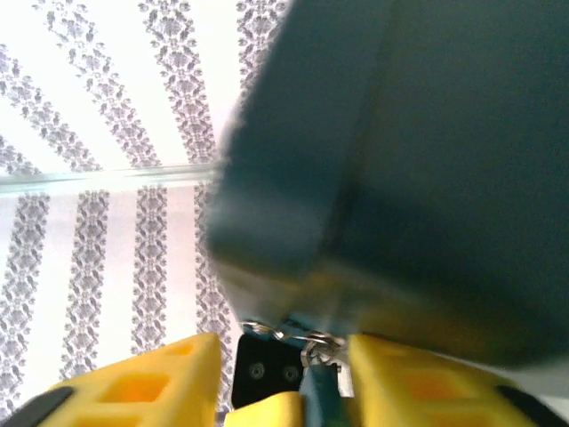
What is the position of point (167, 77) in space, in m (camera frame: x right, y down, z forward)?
(-0.200, -0.237, 0.592)

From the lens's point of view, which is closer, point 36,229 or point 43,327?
point 43,327

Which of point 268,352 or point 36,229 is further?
point 36,229

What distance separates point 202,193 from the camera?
2.819 ft

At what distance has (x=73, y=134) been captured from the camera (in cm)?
69.9

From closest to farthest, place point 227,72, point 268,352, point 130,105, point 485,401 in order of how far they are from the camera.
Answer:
point 485,401 → point 268,352 → point 227,72 → point 130,105

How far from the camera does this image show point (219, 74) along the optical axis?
1.962ft

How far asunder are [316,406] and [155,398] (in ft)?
0.13

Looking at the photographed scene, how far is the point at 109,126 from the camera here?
0.69m

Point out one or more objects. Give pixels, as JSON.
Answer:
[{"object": "padlock", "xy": [317, 394]}]

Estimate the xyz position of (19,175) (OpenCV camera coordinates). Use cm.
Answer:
(-62.2, -9.7, 81.0)

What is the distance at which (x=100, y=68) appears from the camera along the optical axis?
560 millimetres

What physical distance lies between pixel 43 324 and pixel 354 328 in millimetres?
841

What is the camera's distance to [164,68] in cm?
57.2

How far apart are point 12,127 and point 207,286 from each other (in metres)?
0.49

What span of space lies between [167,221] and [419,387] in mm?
816

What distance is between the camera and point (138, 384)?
72 millimetres

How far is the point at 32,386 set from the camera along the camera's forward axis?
2.228 ft
